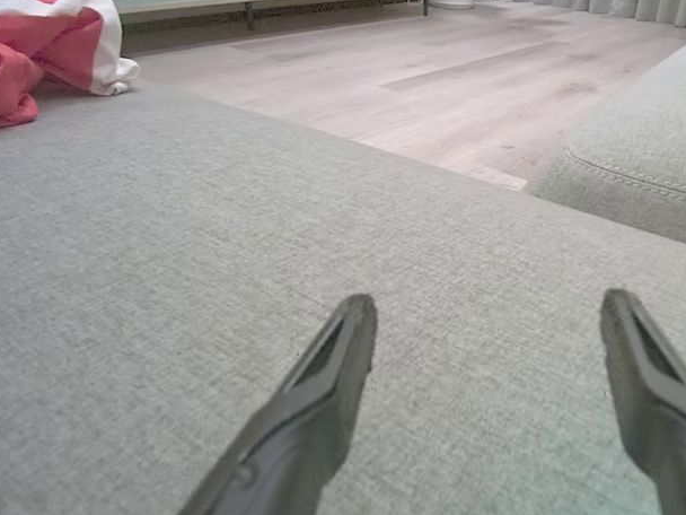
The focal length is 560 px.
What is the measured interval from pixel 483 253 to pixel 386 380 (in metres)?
0.07

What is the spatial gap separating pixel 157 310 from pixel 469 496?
0.10 m

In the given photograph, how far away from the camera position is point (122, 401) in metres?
0.14

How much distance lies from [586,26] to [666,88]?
2682mm

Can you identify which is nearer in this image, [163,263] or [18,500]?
[18,500]

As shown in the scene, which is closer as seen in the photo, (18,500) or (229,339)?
(18,500)

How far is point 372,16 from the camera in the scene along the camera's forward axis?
9.161 feet

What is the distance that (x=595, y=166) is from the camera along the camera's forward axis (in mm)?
390

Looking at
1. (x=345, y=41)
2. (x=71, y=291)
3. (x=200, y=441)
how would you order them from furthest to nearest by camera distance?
(x=345, y=41) → (x=71, y=291) → (x=200, y=441)

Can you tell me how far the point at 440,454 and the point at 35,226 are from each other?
168 mm

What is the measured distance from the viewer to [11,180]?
0.841 feet

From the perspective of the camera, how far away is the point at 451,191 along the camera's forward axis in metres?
0.24

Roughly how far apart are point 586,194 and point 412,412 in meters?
0.32

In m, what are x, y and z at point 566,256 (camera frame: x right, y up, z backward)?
(0.078, 0.000, -0.186)

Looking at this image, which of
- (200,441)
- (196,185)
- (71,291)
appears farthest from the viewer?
(196,185)

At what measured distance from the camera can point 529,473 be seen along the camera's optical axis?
4.26 inches

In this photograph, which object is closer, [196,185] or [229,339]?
[229,339]

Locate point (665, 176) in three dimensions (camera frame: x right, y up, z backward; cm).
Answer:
(22.7, 5.9, -35.9)

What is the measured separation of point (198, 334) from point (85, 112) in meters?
0.24

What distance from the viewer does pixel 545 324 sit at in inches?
5.98

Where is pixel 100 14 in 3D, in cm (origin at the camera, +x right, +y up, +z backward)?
(-14.6, 15.0, -38.7)

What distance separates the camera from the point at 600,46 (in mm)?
2299

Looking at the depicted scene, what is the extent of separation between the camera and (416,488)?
0.355 feet
